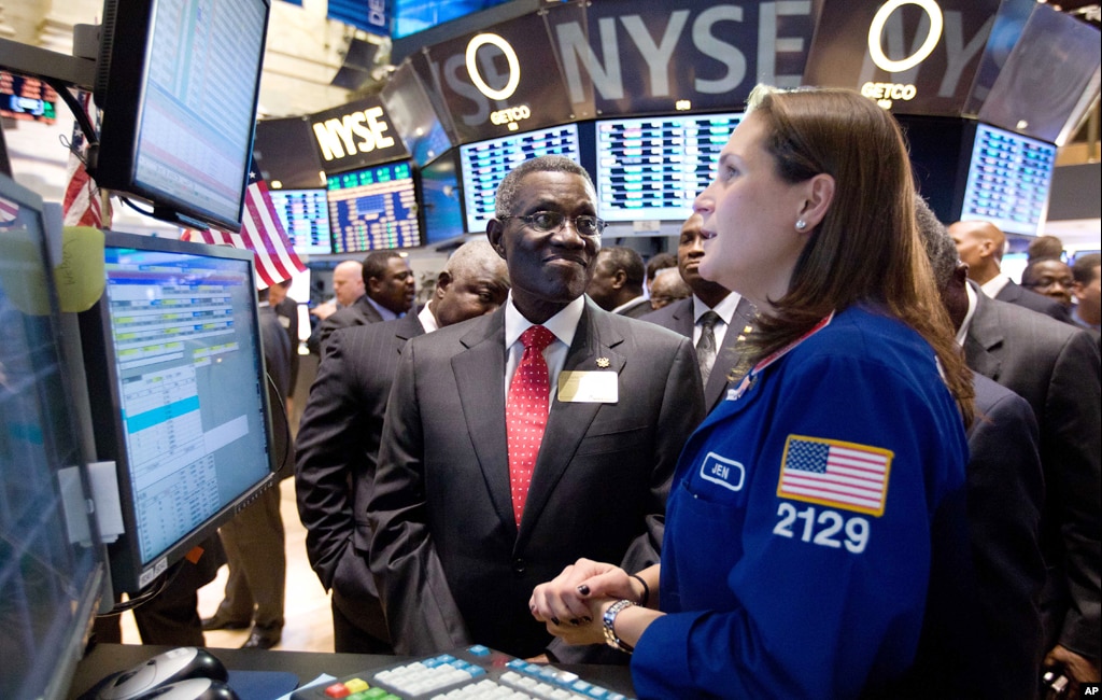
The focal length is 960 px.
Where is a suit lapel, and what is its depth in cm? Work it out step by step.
Location: (570, 413)
Endpoints: (518, 545), (606, 313)
Size in the image = √((606 - 518)² + (545 - 313)²) = 248 px
True size ≈ 37.4 cm
Distance from the camera = focal length · true size / size in the image = 960 · 37.4 / 248 = 144.8 cm
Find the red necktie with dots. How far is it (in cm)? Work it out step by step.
Location: (526, 414)
Endpoints: (518, 523), (536, 325)
Size in the image = √((536 - 518)² + (523 - 325)²) = 199 px
True size ≈ 31.1 cm
Distance from the camera = focal length · true size / size in the image = 960 · 31.1 / 199 = 150.0 cm
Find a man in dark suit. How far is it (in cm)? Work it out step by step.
Location: (526, 433)
Endpoints: (456, 645), (589, 178)
Size in the image = √((589 - 456)² + (645 - 178)²) = 486 px
True size ≈ 74.7 cm
Distance from the camera = focal length · true size / size in the image = 960 · 74.7 / 486 = 147.6 cm
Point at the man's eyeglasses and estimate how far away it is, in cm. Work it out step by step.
Location: (559, 221)
Endpoints: (498, 218), (604, 226)
Size in the image = √((604 - 498)² + (226 - 218)²) = 106 px
True size ≈ 17.3 cm
Distance from the camera = focal length · true size / size in the image = 960 · 17.3 / 106 = 156.7 cm
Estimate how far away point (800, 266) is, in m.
1.03
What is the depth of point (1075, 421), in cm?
173.6
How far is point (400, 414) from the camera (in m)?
1.53
